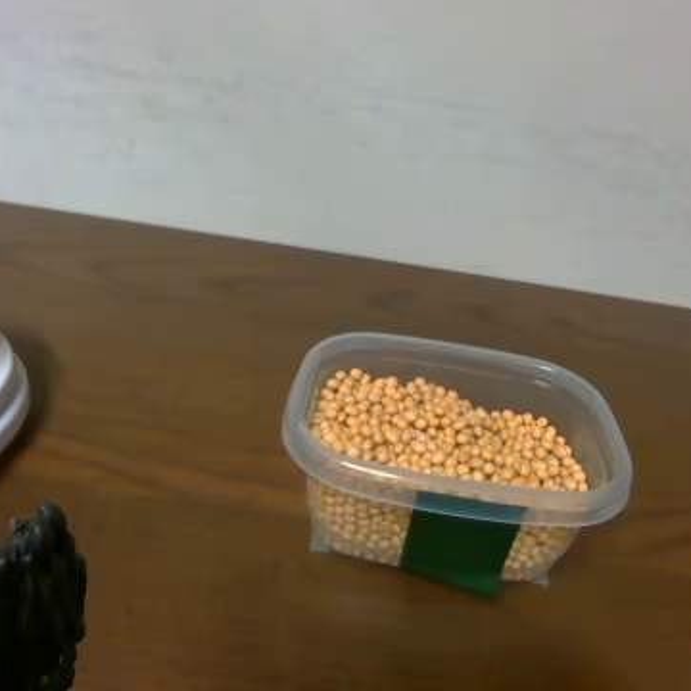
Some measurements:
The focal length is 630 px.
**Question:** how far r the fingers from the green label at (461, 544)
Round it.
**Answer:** Estimated at 8 in.

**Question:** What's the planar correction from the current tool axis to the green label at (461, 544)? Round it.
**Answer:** Move the gripper 1 in right and 5 in down.

